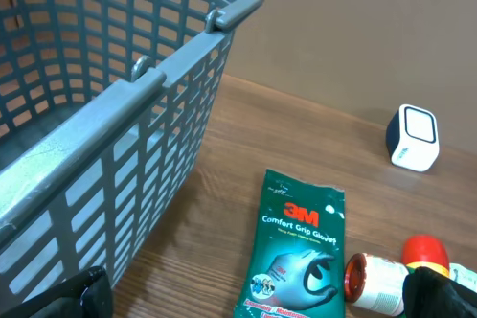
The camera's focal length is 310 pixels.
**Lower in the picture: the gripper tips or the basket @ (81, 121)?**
the gripper tips

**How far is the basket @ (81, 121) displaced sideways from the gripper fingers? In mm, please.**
left 66

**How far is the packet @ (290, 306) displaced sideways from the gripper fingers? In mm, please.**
right 32

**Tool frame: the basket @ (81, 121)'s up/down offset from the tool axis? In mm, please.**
up 39

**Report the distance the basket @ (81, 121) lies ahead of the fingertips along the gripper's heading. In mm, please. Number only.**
40

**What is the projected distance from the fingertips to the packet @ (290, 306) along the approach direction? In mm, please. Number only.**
183

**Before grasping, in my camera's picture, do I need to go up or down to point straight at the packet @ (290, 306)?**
down

